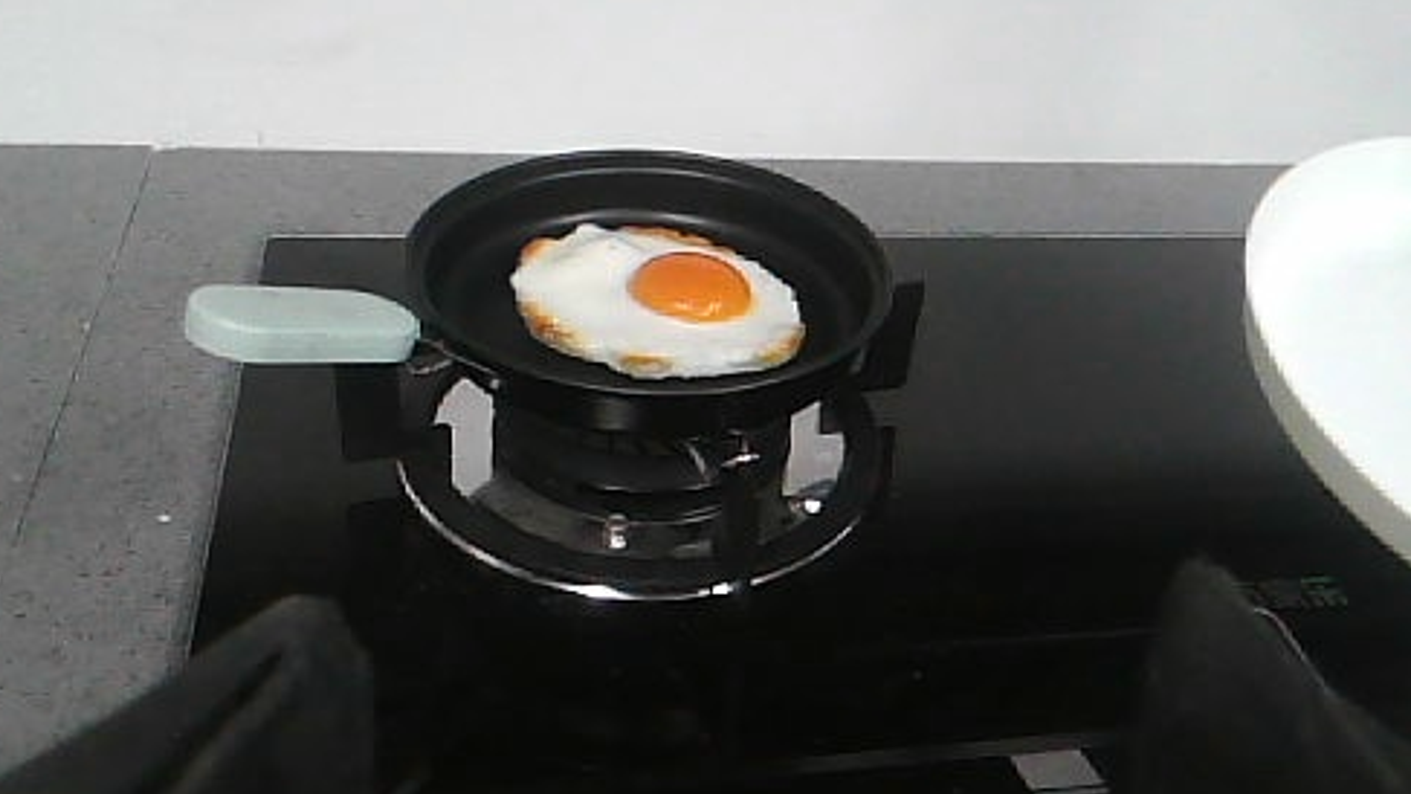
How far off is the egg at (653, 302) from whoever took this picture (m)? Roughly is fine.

0.48

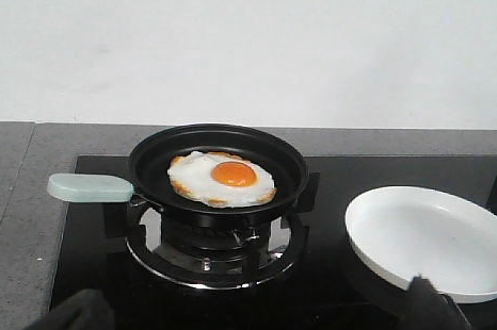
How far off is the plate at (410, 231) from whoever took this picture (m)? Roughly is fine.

0.57

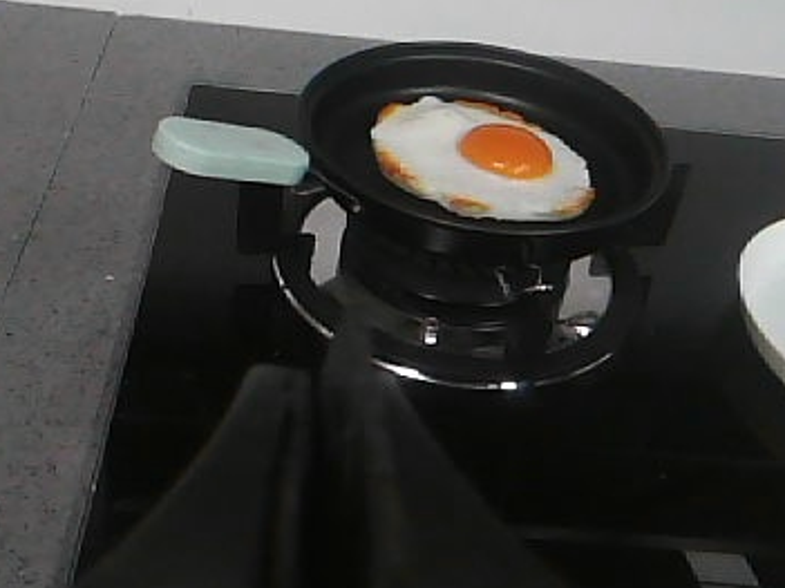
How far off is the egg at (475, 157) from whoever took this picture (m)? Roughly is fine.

0.49

